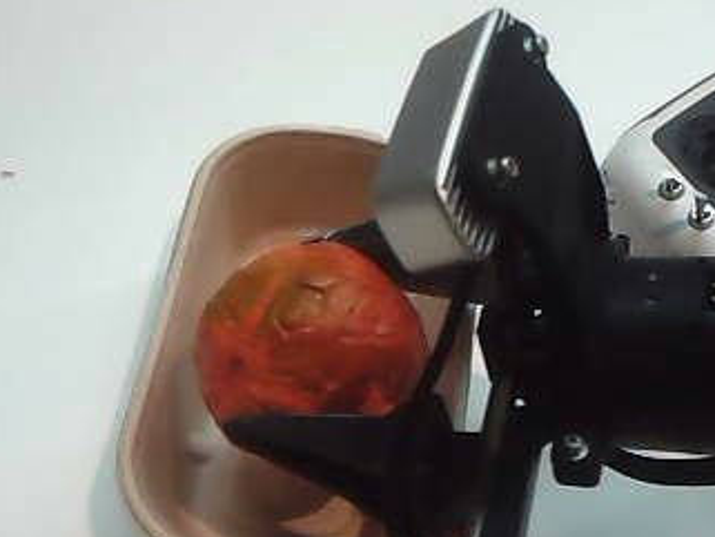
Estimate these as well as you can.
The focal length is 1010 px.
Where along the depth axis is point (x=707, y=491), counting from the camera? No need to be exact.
16 inches
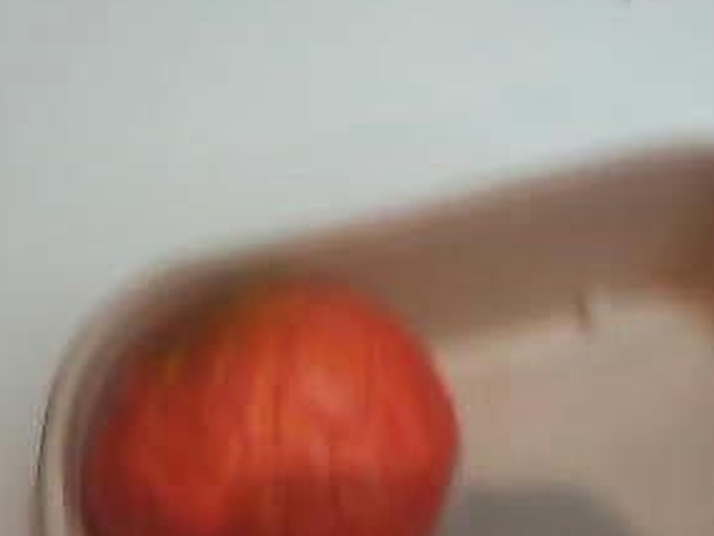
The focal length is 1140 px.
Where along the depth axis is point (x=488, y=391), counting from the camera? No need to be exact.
11 inches
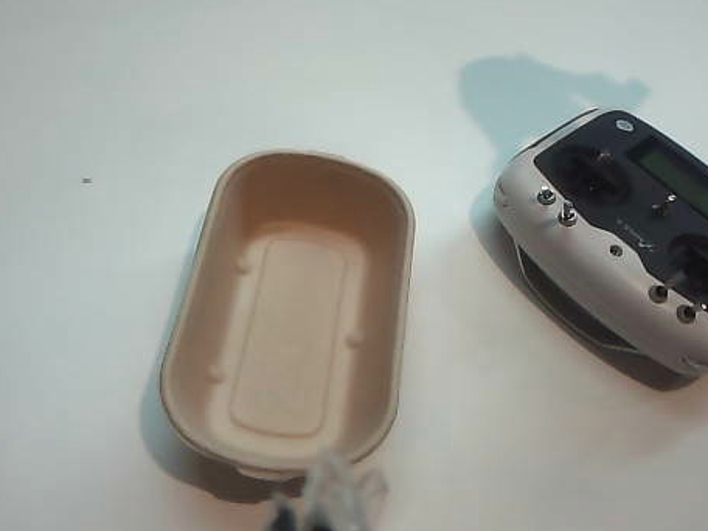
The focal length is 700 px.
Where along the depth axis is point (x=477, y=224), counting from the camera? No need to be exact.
18 inches
